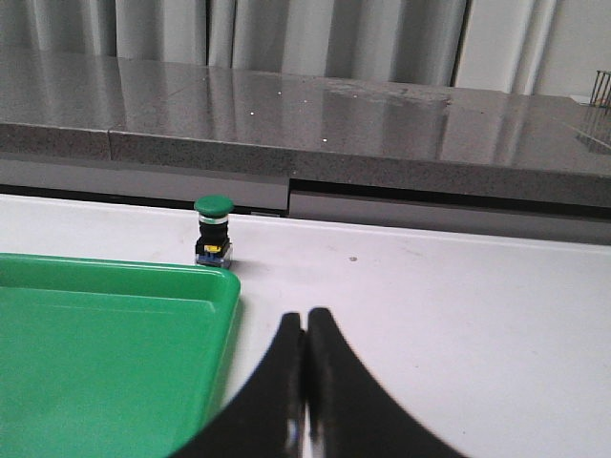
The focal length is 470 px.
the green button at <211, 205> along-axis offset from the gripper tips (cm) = 34.4
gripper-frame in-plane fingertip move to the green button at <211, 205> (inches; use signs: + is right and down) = -3.7, 3.2
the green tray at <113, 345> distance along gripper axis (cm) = 22.9
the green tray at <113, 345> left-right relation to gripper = left
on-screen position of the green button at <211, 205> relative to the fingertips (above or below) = above
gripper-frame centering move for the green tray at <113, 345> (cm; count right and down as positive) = -15.8, 16.2
